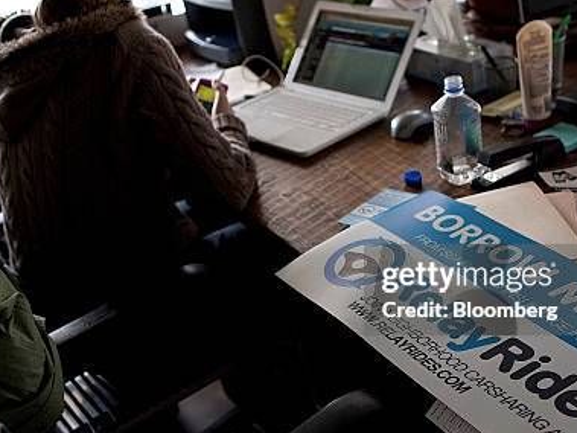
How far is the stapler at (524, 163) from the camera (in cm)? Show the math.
Opposite edges: (471, 183), (566, 153)
True size ≈ 16.5 cm
Size in pixels = √((566 − 471)² + (183 − 153)²) = 100 px
Focal length ≈ 770 px
Depth = focal length × true size ÷ size in pixels = 770 × 16.5 ÷ 100 = 127.0 cm
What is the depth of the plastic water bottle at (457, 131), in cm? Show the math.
Opposite edges: (451, 75), (464, 185)
True size ≈ 19.2 cm
Size in pixels = √((464 − 451)² + (185 − 75)²) = 111 px
Depth = focal length × true size ÷ size in pixels = 770 × 19.2 ÷ 111 = 133.2 cm
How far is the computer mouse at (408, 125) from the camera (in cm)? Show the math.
Opposite edges: (389, 125), (432, 125)
True size ≈ 8.2 cm
Size in pixels = 432 − 389 = 43 px
Depth = focal length × true size ÷ size in pixels = 770 × 8.2 ÷ 43 = 146.8 cm
